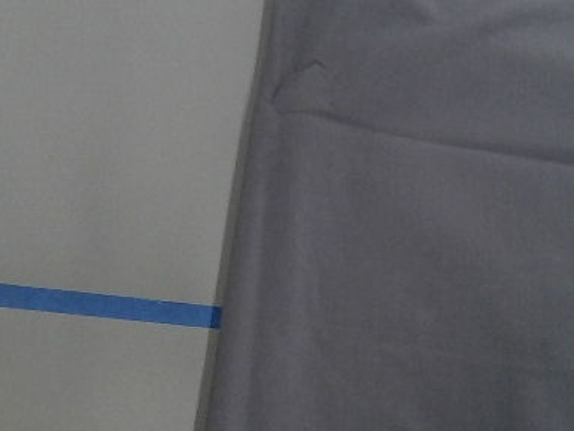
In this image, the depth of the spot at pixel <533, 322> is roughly 32.9 centimeters.
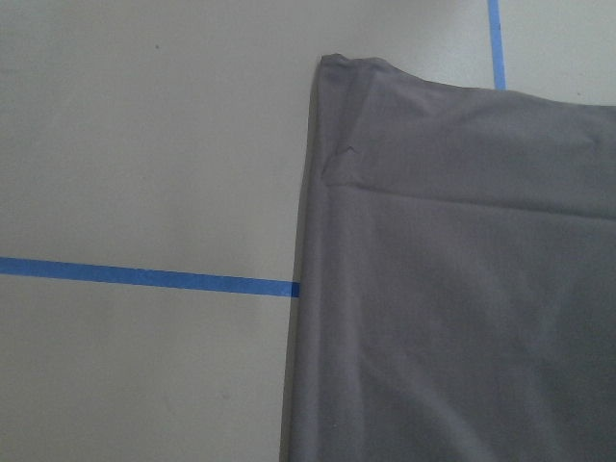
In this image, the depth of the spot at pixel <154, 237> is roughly 28.7 centimeters.
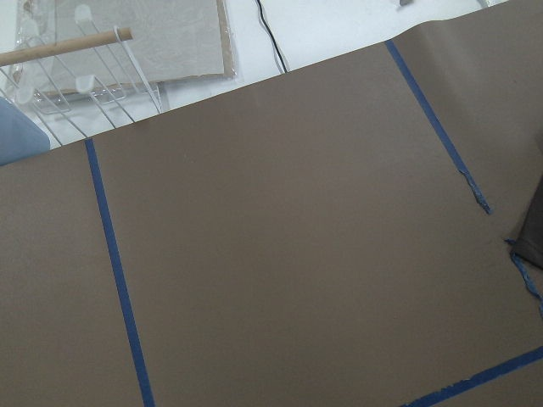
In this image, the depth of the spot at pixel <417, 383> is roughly 38.5 centimeters.
